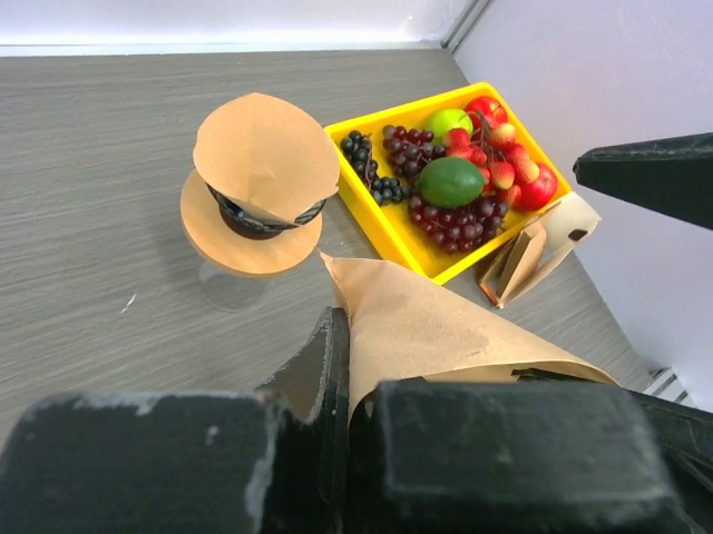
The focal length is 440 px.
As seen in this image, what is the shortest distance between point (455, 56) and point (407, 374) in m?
0.938

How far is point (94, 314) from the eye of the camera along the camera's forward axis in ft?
1.385

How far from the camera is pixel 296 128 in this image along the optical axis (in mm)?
343

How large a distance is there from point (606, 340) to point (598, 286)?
0.387 ft

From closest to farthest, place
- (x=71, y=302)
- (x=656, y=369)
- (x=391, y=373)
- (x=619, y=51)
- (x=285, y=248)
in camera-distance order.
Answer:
(x=391, y=373) < (x=285, y=248) < (x=71, y=302) < (x=619, y=51) < (x=656, y=369)

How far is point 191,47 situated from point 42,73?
188 millimetres

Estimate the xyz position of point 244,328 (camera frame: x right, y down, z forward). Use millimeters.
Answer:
(-123, 64, 474)

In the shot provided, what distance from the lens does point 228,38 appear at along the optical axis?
2.099 ft

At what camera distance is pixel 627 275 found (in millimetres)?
726

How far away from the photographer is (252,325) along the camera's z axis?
479 mm

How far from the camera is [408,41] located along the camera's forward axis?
0.828m

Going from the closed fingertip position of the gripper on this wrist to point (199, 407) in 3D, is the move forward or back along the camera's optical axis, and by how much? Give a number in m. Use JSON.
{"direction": "back", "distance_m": 0.115}

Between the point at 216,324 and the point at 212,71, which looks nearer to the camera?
the point at 216,324

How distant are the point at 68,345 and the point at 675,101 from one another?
813 millimetres

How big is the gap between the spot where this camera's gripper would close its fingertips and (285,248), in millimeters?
230

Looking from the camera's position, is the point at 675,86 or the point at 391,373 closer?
the point at 391,373

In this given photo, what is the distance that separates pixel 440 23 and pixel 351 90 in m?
0.287

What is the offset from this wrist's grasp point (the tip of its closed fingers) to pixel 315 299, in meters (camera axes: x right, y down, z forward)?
(-0.046, 0.018, 0.373)

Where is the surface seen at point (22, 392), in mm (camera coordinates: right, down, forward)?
(-291, 107, 376)

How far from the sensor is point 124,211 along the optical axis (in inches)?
18.67

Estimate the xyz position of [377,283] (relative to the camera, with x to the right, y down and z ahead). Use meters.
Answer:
(0.006, 0.004, 0.139)

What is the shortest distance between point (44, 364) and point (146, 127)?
295 mm

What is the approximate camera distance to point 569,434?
33 millimetres

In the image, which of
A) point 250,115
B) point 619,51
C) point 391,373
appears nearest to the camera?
point 391,373

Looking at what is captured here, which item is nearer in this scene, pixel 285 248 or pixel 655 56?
pixel 285 248

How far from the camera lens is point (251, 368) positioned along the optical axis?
18.10 inches

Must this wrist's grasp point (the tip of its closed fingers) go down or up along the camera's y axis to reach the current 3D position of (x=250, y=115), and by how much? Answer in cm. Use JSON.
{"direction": "up", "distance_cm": 13.6}
